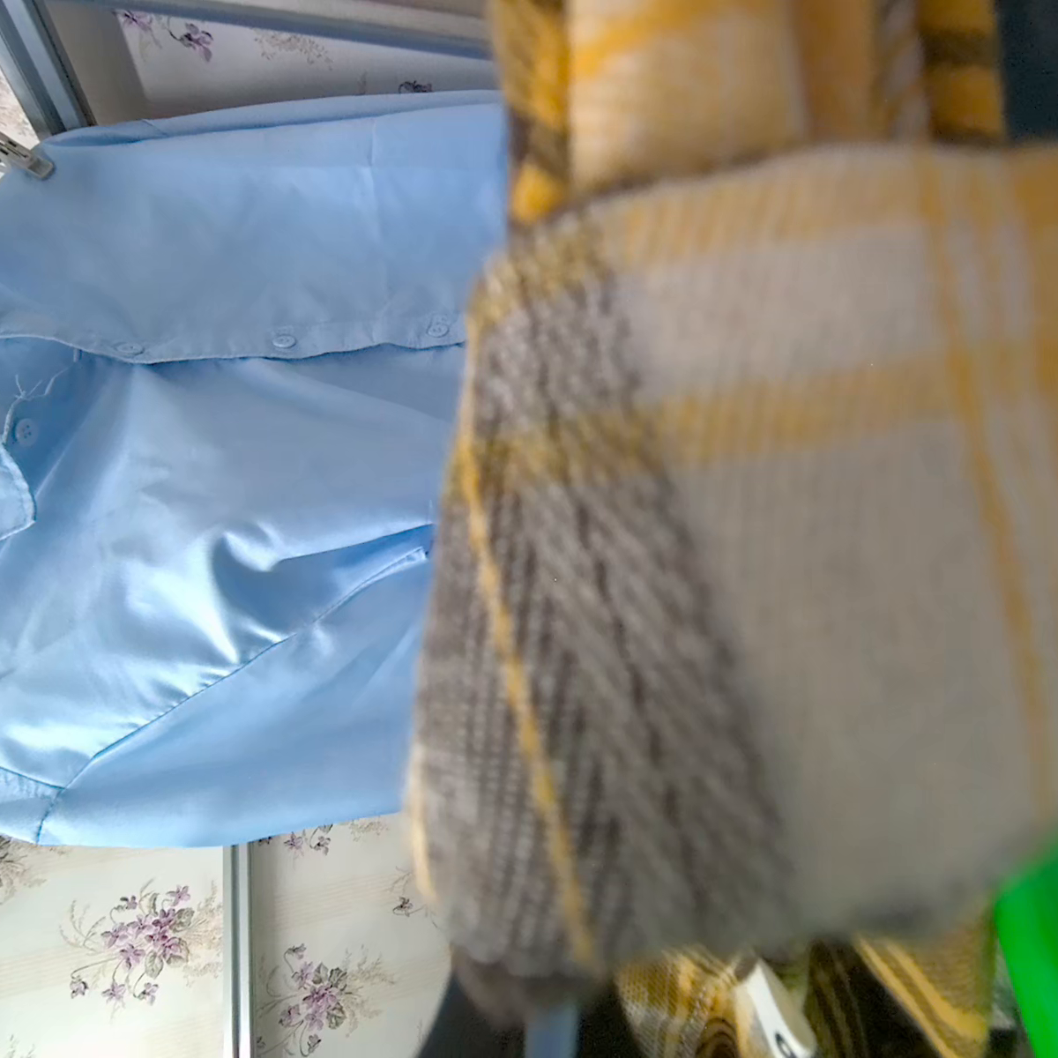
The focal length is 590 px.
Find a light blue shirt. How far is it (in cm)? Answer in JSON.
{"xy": [142, 560], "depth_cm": 28.5}
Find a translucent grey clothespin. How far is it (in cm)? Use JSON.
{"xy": [1, 152], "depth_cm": 37.2}
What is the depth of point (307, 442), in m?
0.311
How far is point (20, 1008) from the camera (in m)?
0.683
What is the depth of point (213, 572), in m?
0.272
